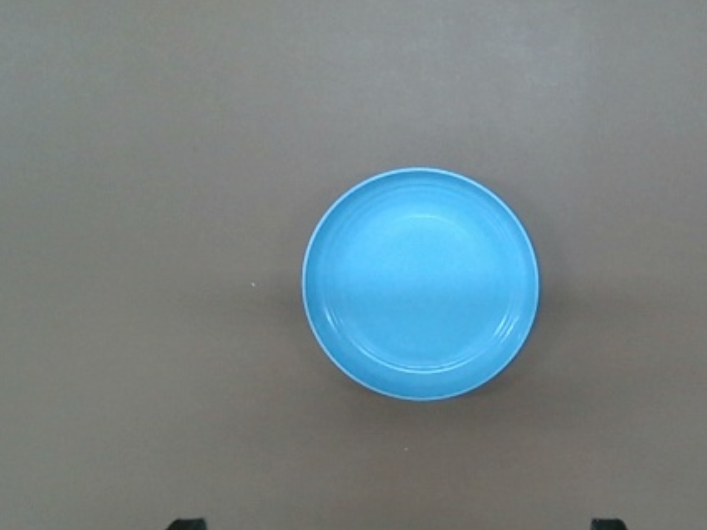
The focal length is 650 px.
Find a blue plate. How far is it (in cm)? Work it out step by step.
Position in the image: (420, 268)
Opposite edges: (337, 200), (504, 367)
Size in the image = sqrt((504 - 337)^2 + (367 - 200)^2) = 236 px
Real size: about 19.7 cm
Depth = focal length * real size / size in the image = 650 * 19.7 / 236 = 54.3 cm
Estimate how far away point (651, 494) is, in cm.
59.3
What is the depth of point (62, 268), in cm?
57.1
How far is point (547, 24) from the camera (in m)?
0.52
